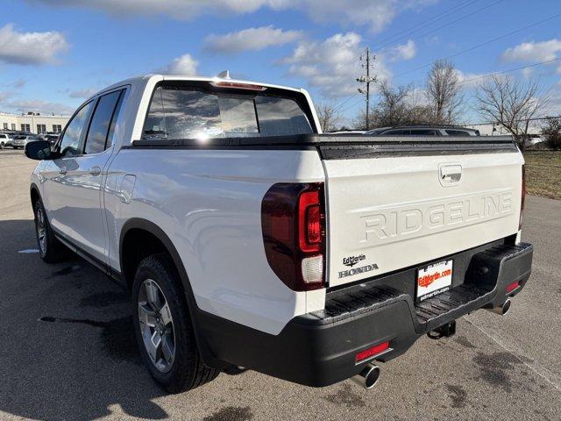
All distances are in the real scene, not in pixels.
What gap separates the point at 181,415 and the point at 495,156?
98.7 inches

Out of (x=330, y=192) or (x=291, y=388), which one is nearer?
(x=330, y=192)

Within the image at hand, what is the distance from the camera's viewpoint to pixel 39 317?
4062mm

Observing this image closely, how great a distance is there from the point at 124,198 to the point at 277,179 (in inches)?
61.3

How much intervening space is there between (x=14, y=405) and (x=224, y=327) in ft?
5.05

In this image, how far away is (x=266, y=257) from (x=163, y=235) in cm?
87

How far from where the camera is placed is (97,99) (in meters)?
4.24

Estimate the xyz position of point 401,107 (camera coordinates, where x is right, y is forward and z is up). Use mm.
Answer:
(13356, 50312, 11331)

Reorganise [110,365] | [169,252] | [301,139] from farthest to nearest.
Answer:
1. [110,365]
2. [169,252]
3. [301,139]

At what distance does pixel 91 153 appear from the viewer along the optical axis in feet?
13.3

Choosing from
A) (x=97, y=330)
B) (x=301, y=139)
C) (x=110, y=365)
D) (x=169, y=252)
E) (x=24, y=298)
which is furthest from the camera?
(x=24, y=298)

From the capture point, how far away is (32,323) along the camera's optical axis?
394 cm

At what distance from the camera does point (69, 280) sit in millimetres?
5141

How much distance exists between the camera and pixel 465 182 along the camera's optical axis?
266cm

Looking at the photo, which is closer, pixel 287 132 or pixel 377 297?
pixel 377 297

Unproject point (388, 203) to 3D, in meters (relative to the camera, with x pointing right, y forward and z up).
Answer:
(0.53, 2.24, 0.03)

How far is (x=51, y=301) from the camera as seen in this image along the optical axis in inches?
177

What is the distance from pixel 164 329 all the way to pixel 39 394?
879 mm

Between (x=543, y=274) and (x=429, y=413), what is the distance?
11.7 ft

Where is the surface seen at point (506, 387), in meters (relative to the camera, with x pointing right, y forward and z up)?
(1.46, 2.96, -1.15)

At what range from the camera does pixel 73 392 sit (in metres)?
2.90

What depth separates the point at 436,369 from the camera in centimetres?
319
